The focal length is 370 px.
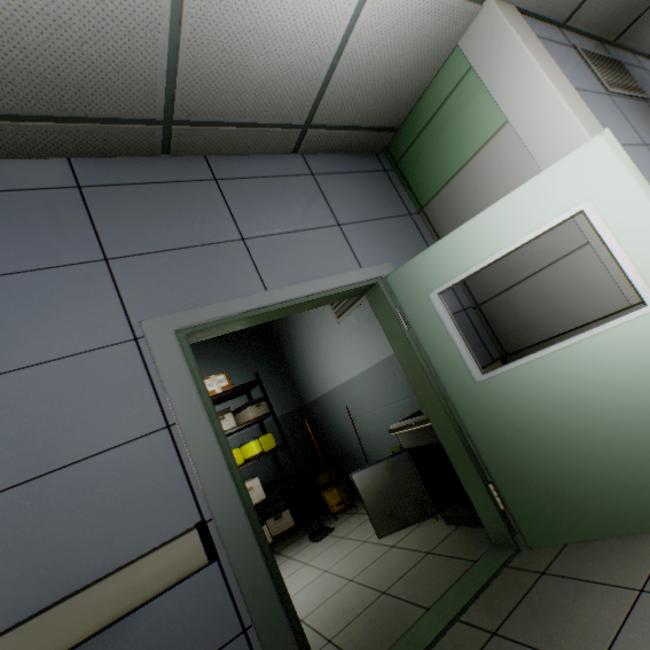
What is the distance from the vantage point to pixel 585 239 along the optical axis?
7.83ft

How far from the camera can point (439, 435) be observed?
2694 millimetres

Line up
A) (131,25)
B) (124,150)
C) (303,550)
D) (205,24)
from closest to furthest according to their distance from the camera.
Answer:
(131,25)
(205,24)
(124,150)
(303,550)

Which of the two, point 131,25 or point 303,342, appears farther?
point 303,342

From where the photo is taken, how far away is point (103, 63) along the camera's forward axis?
180 cm

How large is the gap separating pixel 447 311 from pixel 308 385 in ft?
12.0

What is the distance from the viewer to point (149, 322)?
6.37 ft

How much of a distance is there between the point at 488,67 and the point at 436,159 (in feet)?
2.24

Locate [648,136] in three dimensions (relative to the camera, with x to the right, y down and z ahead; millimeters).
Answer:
(2504, -1450, 2921)

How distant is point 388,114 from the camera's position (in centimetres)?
305

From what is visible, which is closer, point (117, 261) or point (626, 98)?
point (117, 261)

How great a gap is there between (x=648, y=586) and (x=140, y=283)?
293cm

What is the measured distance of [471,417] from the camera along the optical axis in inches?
96.4

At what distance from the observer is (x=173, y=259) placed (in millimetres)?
2175

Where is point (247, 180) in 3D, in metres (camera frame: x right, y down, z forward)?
(-0.56, -1.03, 2.67)

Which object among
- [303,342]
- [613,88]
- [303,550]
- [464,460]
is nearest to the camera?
[464,460]

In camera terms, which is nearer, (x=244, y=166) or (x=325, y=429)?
(x=244, y=166)

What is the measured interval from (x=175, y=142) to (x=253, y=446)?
150 inches

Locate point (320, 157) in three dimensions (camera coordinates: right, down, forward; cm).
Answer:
(-4, -139, 311)

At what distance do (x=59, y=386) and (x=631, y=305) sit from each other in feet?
10.3

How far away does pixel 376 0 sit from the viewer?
2138mm

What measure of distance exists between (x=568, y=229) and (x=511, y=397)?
1168 mm

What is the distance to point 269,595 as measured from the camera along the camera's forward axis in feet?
5.47
